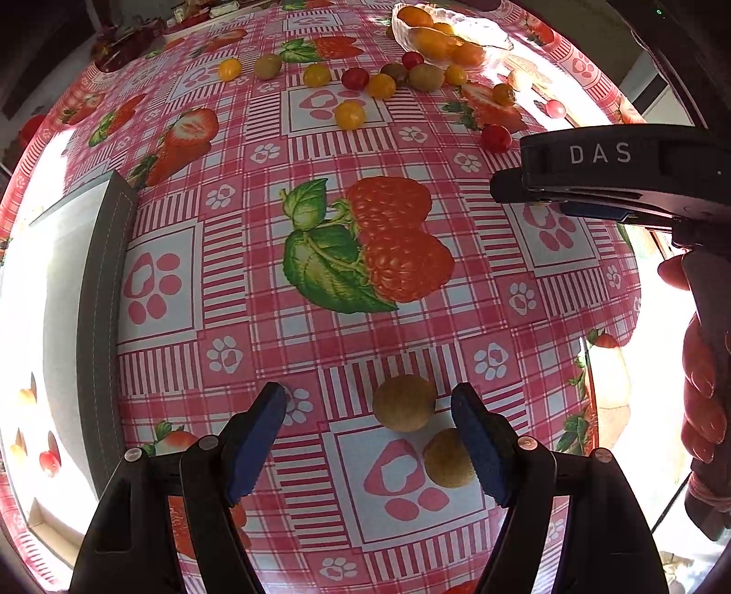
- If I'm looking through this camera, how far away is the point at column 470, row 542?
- Looks like 10.5cm.
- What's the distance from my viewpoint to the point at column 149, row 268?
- 12.7cm, roughly.
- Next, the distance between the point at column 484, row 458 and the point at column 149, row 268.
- About 18.7cm apart.
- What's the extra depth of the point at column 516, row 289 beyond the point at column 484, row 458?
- That's about 6.1cm.
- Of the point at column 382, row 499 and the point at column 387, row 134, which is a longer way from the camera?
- The point at column 387, row 134 is the farther one.
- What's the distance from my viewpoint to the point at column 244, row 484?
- 6.8cm or so.
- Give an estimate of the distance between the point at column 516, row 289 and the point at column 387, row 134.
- I get 12.5cm.
